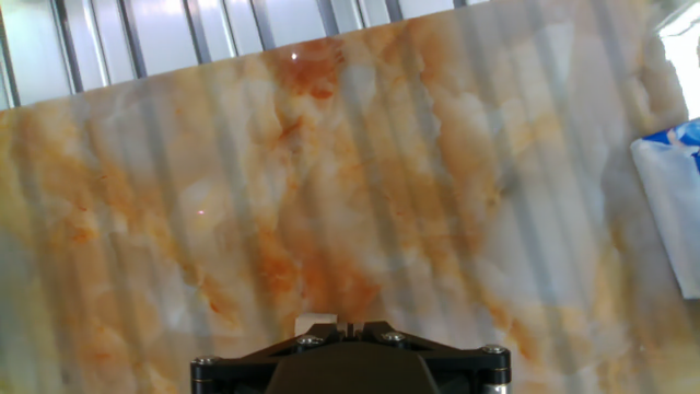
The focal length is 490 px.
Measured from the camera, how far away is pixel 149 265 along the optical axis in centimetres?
29.5

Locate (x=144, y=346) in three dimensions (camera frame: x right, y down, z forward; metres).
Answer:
(-0.123, 0.084, 0.291)

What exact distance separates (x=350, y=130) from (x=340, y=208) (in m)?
0.048

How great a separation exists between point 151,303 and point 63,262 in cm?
5.8

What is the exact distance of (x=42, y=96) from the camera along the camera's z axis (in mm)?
304

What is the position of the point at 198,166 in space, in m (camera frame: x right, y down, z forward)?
(-0.094, -0.022, 0.298)

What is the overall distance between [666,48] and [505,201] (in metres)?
0.136

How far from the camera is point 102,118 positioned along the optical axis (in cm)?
30.1

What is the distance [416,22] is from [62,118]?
0.223m

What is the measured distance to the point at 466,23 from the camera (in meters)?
0.302

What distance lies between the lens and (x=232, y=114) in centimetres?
30.0

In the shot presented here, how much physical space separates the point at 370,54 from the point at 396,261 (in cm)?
12.7

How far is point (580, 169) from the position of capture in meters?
0.296

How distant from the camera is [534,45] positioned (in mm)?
301

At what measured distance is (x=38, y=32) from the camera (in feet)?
1.008

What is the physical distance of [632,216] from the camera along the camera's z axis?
294 mm

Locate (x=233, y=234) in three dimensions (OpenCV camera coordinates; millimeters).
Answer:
(-72, 18, 295)

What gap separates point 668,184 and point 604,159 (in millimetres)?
37
